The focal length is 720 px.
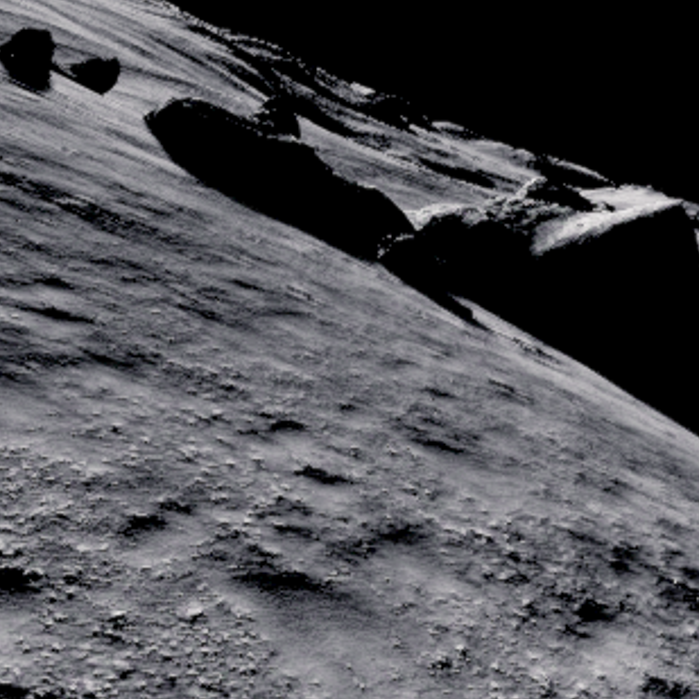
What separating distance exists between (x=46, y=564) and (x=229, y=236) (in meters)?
10.9

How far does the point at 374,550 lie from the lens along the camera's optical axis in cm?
760

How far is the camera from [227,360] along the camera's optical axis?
10395 mm

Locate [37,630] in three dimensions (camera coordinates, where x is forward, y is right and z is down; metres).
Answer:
(5.46, -2.11, 1.90)

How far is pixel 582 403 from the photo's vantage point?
1525 centimetres

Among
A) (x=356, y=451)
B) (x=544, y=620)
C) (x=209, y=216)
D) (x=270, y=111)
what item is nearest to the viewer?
(x=544, y=620)

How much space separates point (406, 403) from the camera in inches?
445

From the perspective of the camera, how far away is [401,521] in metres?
8.27

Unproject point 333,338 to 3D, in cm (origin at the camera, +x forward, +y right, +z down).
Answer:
(1270, -22, -24)

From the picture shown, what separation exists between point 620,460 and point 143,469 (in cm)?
884

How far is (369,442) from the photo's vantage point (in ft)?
31.9

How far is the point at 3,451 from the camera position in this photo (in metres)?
7.03

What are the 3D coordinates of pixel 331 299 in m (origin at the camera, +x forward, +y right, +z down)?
(14.71, -0.30, -1.05)

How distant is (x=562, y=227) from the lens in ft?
86.1

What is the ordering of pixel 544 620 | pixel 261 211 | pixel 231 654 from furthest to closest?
1. pixel 261 211
2. pixel 544 620
3. pixel 231 654

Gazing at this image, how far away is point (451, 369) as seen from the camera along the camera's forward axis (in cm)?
1366

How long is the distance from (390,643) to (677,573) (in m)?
5.10

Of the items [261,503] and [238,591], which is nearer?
[238,591]

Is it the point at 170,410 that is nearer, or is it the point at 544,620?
the point at 544,620

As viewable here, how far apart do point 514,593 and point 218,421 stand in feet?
12.6

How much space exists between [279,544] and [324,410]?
3.12m

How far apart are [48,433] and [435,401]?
6.12 m

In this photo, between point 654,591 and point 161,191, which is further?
point 161,191
